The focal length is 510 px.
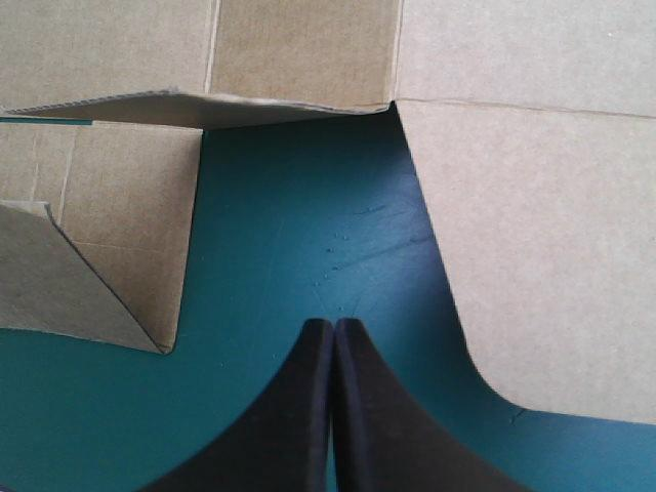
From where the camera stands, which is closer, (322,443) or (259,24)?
(322,443)

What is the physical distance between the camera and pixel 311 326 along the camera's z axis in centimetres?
11.3

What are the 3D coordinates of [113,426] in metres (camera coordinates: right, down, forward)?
(-0.103, 0.098, 0.246)

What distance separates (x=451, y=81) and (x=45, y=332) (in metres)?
0.233

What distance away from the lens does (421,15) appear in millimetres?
215

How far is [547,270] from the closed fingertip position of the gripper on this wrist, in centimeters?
10.0

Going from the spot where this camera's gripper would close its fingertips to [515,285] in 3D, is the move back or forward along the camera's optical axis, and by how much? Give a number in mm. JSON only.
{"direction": "forward", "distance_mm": 61}

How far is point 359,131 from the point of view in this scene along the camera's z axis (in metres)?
0.235

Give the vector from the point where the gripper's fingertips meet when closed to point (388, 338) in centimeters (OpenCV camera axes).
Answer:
(2.6, 1.9, 9.8)

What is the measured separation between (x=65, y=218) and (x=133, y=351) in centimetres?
8.0

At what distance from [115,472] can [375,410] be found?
8.41 inches

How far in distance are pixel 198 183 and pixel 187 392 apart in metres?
0.100

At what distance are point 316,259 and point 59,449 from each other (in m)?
0.159

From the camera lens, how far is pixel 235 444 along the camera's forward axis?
0.070 metres

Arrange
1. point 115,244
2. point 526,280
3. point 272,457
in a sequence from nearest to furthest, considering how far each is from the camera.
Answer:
point 272,457, point 526,280, point 115,244

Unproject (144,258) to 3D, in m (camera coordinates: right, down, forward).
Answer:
(-0.091, 0.018, 0.253)

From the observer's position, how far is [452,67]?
0.685 feet

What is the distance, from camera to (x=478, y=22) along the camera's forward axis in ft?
0.688

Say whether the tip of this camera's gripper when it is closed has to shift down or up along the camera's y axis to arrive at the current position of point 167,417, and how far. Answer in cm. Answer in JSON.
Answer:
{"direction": "down", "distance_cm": 5.9}

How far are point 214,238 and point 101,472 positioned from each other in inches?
4.85

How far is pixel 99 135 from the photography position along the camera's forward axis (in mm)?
268

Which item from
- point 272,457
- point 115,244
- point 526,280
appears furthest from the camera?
point 115,244

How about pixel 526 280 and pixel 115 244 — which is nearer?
pixel 526 280

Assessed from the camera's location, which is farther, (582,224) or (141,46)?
(141,46)

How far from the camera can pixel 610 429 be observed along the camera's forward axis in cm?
19.8

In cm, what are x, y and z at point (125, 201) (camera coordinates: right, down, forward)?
(-10.3, -1.1, 26.0)

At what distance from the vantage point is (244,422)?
0.076 m
